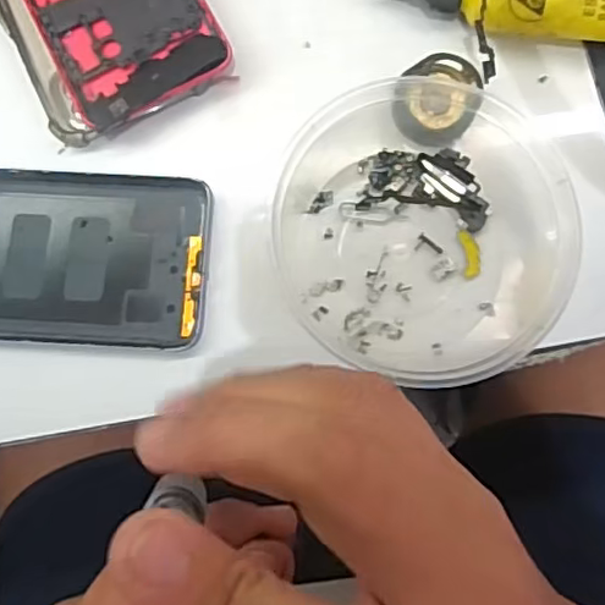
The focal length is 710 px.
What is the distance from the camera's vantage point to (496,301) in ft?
1.063

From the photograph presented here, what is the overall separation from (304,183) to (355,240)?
0.035 meters

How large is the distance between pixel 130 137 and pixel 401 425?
0.215 metres

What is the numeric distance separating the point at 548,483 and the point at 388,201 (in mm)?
306

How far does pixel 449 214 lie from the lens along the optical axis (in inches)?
12.86

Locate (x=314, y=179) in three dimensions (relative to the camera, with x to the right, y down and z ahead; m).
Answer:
(0.006, -0.059, 0.328)

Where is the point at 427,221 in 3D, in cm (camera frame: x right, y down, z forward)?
(5.8, -3.8, 32.6)

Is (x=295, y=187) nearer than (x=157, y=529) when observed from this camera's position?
No

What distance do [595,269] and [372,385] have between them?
0.189 metres

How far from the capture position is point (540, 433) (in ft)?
1.773

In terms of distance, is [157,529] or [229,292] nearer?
[157,529]

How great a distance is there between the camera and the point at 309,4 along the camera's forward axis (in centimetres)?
33.9

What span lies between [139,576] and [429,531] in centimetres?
6.0

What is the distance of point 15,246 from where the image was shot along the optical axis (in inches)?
12.71

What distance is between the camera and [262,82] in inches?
13.19

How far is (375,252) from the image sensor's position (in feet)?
1.070

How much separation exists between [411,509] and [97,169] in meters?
0.228

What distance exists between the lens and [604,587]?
518 millimetres

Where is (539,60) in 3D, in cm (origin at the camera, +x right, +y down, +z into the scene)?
(12.0, -12.1, 33.8)

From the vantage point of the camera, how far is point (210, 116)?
1.093ft
